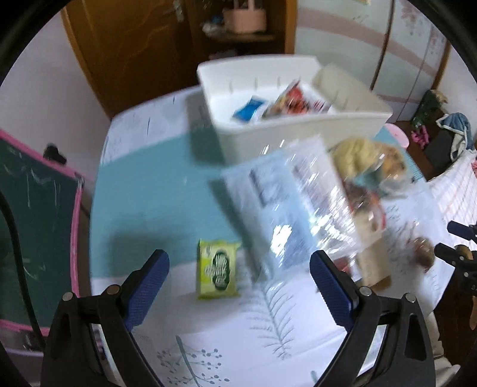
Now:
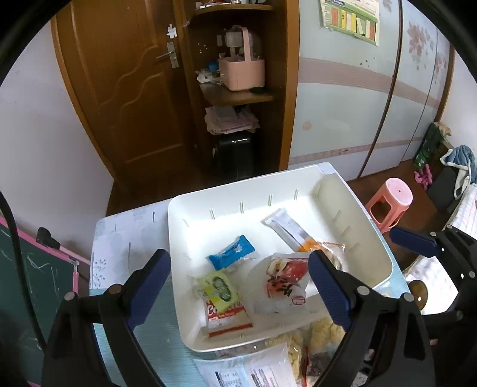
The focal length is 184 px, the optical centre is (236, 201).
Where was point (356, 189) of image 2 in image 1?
hidden
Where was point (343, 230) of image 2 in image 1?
[343, 103]
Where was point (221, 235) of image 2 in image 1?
[239, 101]
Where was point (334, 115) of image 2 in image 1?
[331, 59]
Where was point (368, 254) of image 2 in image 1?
[368, 112]
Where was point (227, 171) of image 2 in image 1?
hidden
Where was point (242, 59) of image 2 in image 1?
[246, 8]
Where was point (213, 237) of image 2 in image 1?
[232, 102]
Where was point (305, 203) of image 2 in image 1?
[308, 89]
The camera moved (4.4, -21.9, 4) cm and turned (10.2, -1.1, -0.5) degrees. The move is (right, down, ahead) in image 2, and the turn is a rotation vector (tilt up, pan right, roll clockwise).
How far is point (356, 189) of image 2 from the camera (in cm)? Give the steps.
In image 1: hidden, so can't triangulate
Depth by eye ≈ 124.6 cm
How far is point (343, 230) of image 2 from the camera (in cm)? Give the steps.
In image 1: (343, 103)
Lens distortion: too large to triangulate
Depth by eye ≈ 31.3 cm
